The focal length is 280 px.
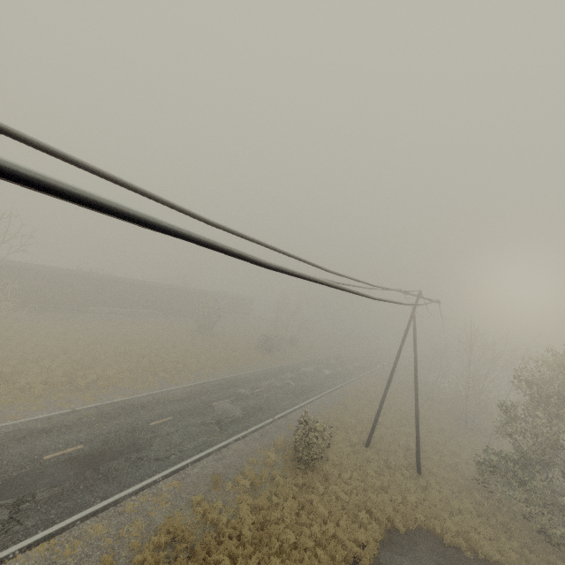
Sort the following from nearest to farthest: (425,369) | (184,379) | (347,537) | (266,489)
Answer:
(347,537) → (266,489) → (184,379) → (425,369)

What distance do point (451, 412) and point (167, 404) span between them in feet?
109

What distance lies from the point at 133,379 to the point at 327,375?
22948 mm

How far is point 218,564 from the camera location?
10.3m

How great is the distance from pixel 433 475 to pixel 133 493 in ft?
63.5

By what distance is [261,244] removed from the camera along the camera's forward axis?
14.9ft

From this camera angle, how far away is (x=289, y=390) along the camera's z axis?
27719 mm

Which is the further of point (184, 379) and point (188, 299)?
point (188, 299)

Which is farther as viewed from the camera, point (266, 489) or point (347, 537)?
point (266, 489)

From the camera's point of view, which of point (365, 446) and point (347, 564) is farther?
point (365, 446)

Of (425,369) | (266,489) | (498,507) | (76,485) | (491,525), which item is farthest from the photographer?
(425,369)

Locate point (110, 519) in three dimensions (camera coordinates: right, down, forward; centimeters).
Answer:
(-650, 897, 1070)

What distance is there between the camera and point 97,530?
10.1 meters

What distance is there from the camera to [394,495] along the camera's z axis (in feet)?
53.3

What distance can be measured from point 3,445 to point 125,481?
567 centimetres

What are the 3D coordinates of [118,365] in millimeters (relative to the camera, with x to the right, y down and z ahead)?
(-13704, 6981, 23641)

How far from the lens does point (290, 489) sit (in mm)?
14672

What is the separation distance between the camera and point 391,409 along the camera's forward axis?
3028 cm

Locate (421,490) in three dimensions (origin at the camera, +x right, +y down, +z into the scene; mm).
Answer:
(8644, 12925, 17562)
